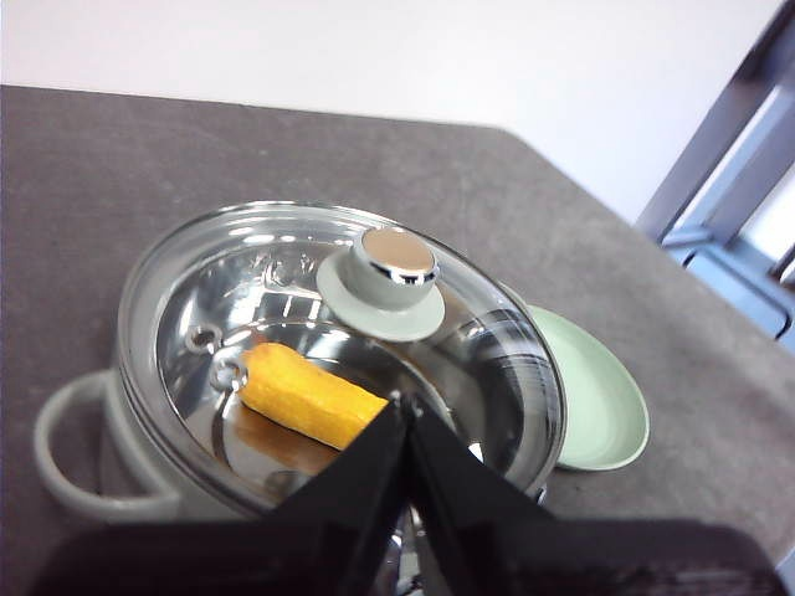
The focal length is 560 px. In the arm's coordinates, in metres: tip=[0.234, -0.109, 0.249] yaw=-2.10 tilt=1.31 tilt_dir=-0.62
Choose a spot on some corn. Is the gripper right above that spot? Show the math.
Corn: at (312, 395)
Going straight down, the gripper lands: below the image
Error right in the image: about -0.010 m
Error up in the image: about 0.128 m
Image right, in the arm's axes = (cos(yaw), sin(yaw)) = (cos(-2.10), sin(-2.10)) = (-0.505, -0.863)
Image up, in the arm's axes = (-sin(yaw), cos(yaw)) = (0.863, -0.505)
Move = error right * image right + error up * image up = -0.010 * (-0.505, -0.863) + 0.128 * (0.863, -0.505) = (0.116, -0.056) m
Goal = tip + move = (0.234, -0.109) + (0.116, -0.056) = (0.350, -0.165) m
Distance to move = sqrt(0.116^2 + (-0.056)^2) = 0.129 m
Lined up (within 0.02 m)? 0.129 >= 0.02, so no
